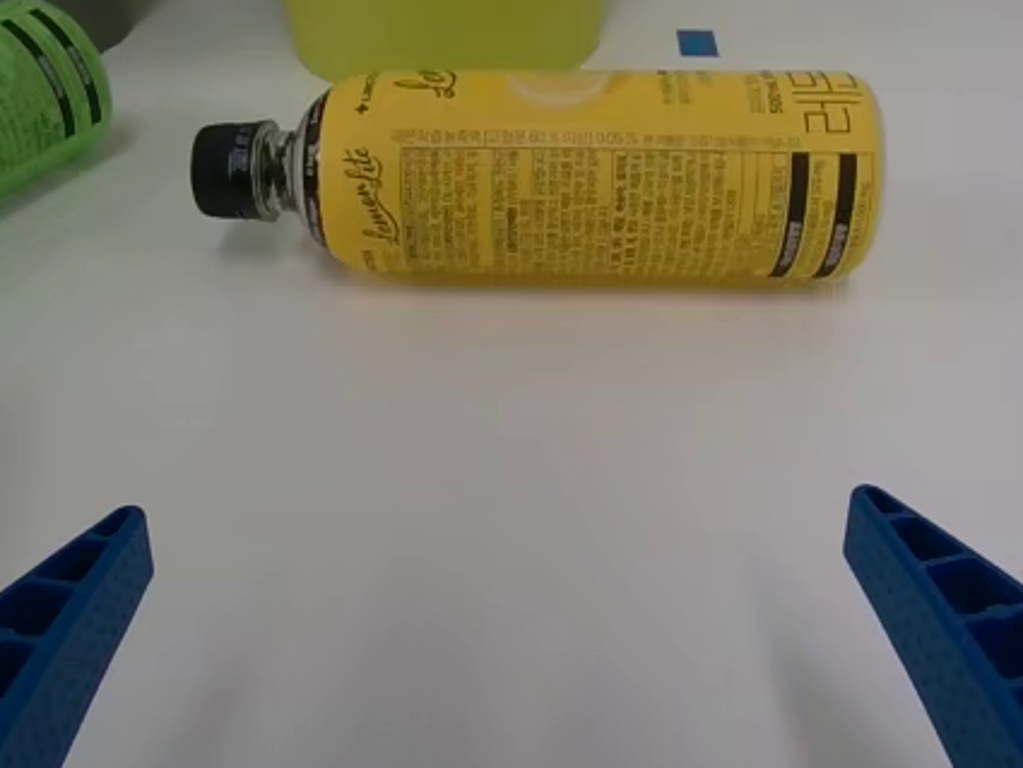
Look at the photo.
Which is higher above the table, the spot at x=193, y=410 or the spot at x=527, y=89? spot at x=527, y=89
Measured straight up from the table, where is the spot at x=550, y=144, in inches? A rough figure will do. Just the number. 2
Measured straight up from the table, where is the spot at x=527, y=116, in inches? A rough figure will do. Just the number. 2
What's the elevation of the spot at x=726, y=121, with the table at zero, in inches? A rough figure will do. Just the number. 2
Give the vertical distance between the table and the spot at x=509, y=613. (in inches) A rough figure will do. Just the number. 0
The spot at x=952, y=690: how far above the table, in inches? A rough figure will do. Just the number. 3
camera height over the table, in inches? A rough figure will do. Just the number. 7
